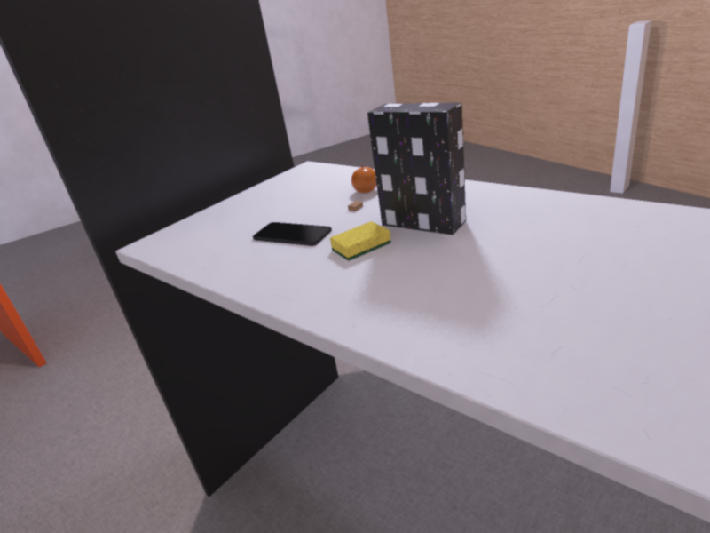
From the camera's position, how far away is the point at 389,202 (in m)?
0.928

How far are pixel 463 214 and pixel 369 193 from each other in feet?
0.935

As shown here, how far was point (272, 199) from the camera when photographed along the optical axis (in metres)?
1.185

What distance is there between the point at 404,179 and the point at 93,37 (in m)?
0.703

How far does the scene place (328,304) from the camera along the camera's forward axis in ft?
2.446

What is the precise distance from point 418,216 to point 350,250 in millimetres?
153

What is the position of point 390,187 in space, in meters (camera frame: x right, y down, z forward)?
(0.065, -0.146, 0.910)

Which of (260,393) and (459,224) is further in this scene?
(260,393)

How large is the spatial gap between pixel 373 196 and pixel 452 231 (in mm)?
277

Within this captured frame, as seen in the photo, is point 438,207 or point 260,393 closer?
point 438,207

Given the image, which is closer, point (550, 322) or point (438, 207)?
point (550, 322)

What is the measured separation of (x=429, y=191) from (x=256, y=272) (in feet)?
1.112

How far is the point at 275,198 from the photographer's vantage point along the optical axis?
1187 millimetres

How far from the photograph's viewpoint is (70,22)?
95.9 centimetres

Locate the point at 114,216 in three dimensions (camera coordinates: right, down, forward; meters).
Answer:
(-0.544, -0.113, 1.104)

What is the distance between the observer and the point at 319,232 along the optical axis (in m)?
0.960

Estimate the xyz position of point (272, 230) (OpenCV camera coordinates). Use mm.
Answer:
(-170, -74, 1001)

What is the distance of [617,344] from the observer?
1.902ft

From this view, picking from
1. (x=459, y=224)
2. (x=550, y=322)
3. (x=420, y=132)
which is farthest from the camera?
(x=459, y=224)

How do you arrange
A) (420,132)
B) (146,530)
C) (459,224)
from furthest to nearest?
(146,530) → (459,224) → (420,132)

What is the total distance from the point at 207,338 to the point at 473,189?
0.831 meters

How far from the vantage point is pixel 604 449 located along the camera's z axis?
0.460m

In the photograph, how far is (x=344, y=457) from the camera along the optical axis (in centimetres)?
157.0
